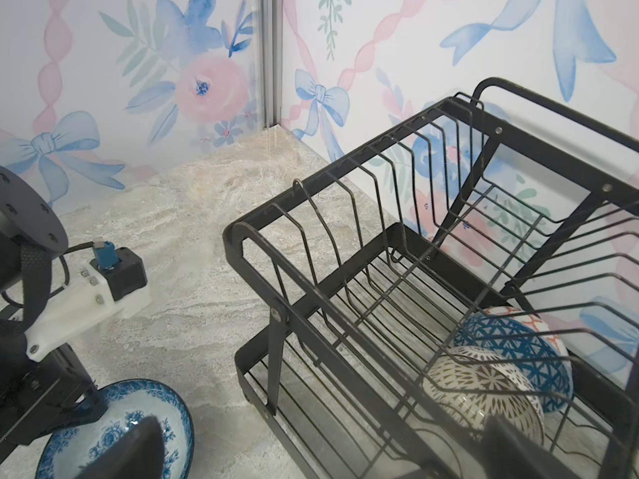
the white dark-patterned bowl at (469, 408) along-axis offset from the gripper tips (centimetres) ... 15
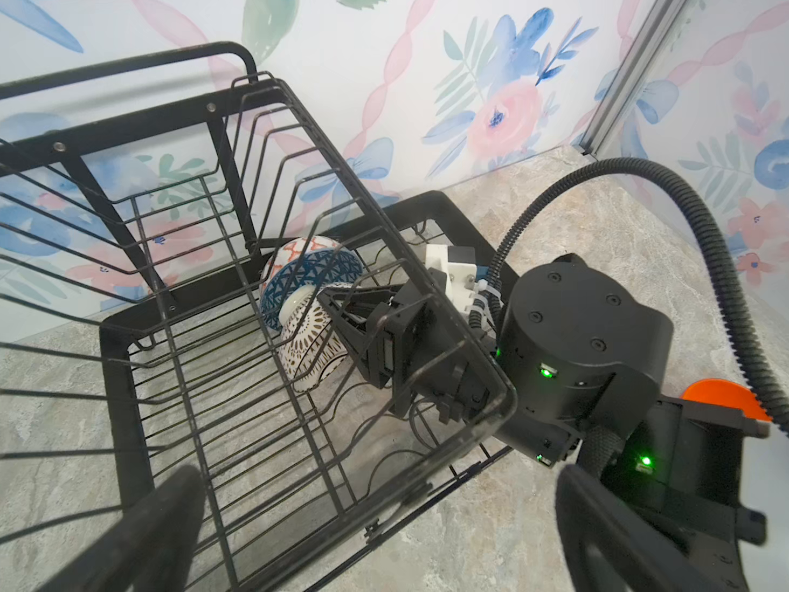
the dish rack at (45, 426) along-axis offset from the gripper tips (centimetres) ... 20
